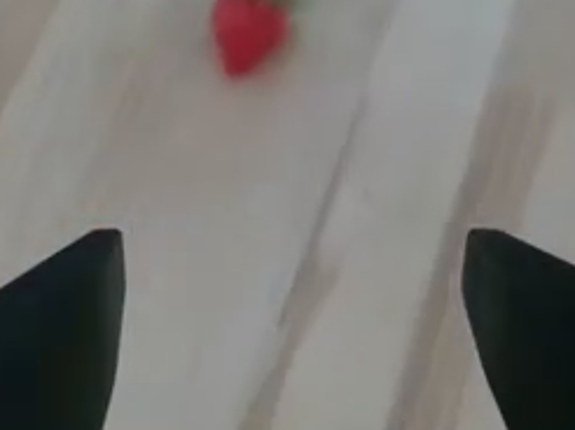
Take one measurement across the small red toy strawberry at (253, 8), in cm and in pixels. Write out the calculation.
Actual size ~ 3.3 cm
Edge pixels: (214, 5), (291, 11)
Size in the image = sqrt((291 - 214)**2 + (11 - 5)**2) = 77 px
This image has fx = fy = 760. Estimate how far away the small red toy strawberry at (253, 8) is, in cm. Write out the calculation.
Distance = focal length * actual size / size in the image = 760 * 3.3 / 77 = 32.6 cm
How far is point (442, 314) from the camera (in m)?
0.275
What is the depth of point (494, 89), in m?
0.304
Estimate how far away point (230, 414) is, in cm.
27.1
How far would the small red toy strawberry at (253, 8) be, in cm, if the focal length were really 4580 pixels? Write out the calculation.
Distance = focal length * actual size / size in the image = 4580 * 3.3 / 77 = 196.3 cm
